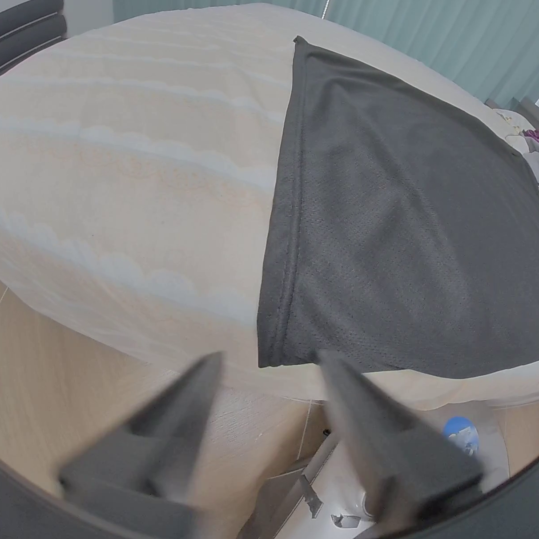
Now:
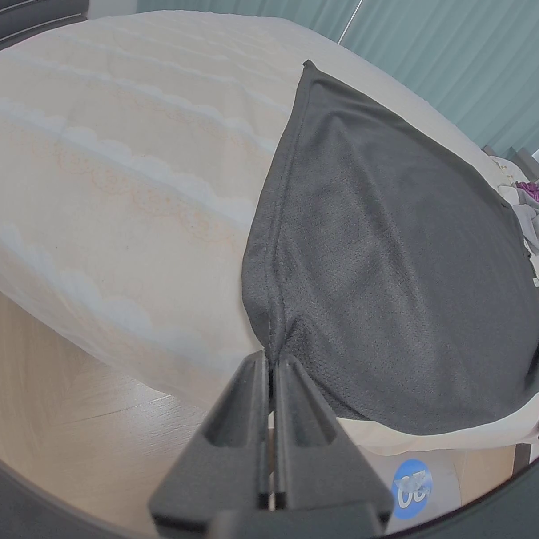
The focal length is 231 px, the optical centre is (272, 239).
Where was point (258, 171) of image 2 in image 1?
[272, 141]
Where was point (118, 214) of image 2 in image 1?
[149, 194]
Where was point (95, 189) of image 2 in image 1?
[122, 177]
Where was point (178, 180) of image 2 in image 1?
[200, 157]
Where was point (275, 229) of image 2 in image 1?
[298, 188]
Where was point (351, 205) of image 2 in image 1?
[366, 161]
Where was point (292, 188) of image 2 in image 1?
[307, 152]
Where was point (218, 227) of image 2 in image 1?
[245, 193]
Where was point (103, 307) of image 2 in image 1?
[147, 282]
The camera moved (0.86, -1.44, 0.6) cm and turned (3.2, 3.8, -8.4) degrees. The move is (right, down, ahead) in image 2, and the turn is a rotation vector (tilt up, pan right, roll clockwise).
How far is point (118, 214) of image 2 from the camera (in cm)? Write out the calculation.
In image 1: (149, 194)
Lens distortion: too large to triangulate
Depth ≈ 10.1 cm
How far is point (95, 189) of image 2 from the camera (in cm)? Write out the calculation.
In image 1: (122, 177)
Lens distortion: too large to triangulate
Depth ≈ 10.2 cm
